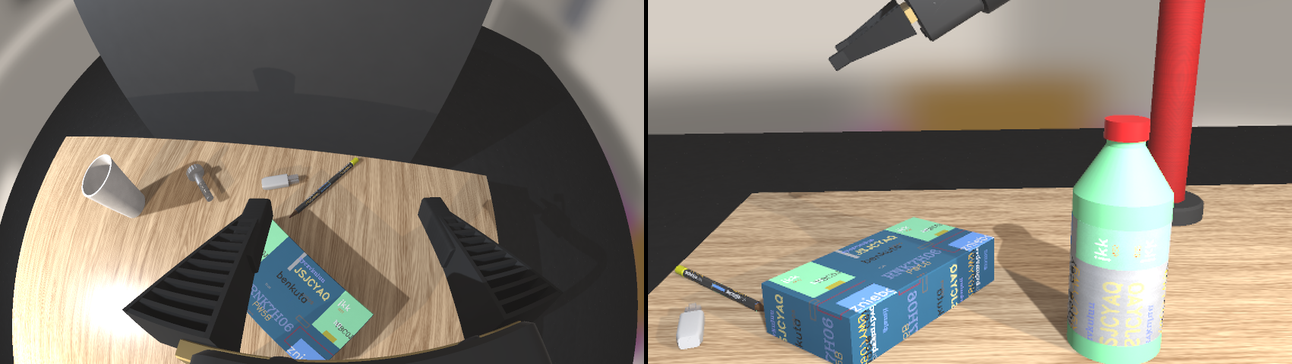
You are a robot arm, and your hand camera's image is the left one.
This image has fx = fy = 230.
Query: Depth to the pencil at pixel [324, 186], please.
[A] 126 cm [B] 32 cm [C] 249 cm [D] 64 cm
Result: B
Query: Distance from camera to the plug at pixel [279, 181]: does it exceed 45 cm?
[A] Yes [B] No
Result: B
Query: How far is the bolt at pixel [196, 174] from me, looking through this camera?
[A] 31 cm [B] 103 cm [C] 70 cm [D] 47 cm
Result: A
Query: how far apart the plug at pixel [279, 181] and the pencil at pixel [324, 186]
[A] 6 cm [B] 12 cm [C] 2 cm [D] 3 cm
Result: A
Query: For this image, is the box at pixel [302, 302] less than 40 cm away from the camera?
[A] No [B] Yes
Result: B
